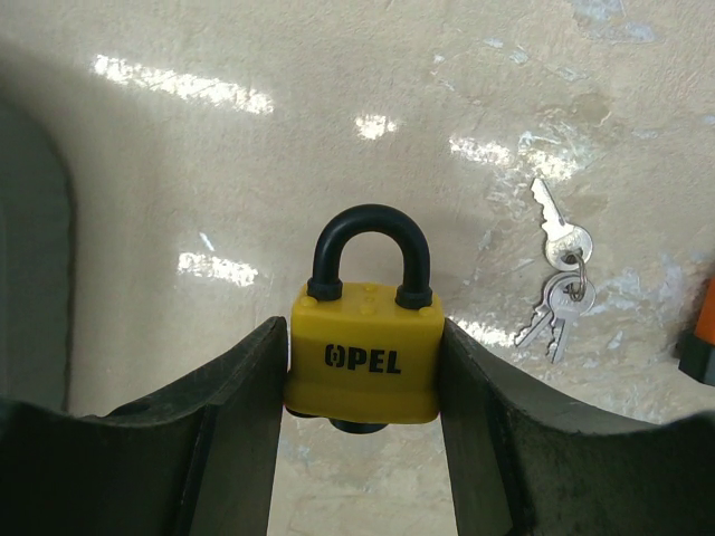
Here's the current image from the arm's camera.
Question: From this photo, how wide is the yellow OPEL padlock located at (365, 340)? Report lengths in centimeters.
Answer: 4.3 cm

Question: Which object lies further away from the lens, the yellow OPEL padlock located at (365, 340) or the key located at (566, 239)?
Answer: the key

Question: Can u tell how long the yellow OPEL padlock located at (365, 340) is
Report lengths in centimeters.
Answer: 7.0 cm

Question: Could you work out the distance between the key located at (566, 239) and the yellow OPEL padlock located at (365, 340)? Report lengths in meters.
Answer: 0.104 m

